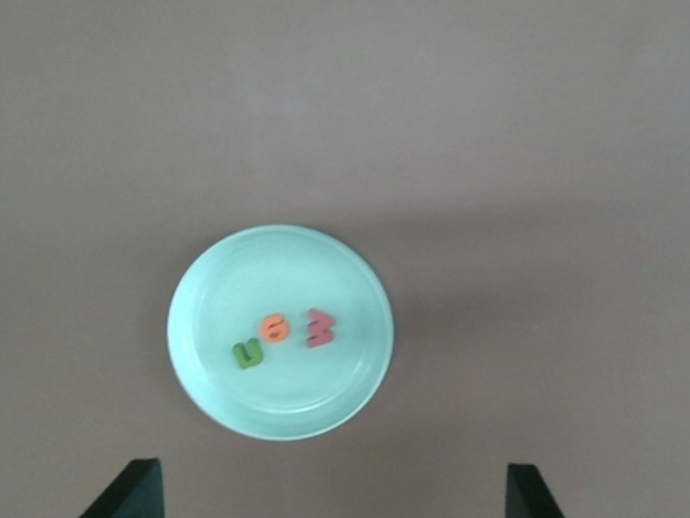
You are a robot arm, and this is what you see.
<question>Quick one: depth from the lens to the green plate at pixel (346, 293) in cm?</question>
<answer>Approximately 53.3 centimeters.</answer>
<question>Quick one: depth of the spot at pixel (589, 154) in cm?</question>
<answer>Approximately 50.9 centimeters.</answer>
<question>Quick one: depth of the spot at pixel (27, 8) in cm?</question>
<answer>Approximately 50.5 centimeters.</answer>
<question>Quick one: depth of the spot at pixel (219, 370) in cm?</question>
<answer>Approximately 54.8 centimeters.</answer>
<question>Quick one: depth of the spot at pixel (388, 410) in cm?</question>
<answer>Approximately 55.7 centimeters.</answer>
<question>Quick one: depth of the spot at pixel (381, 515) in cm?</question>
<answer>Approximately 57.5 centimeters.</answer>
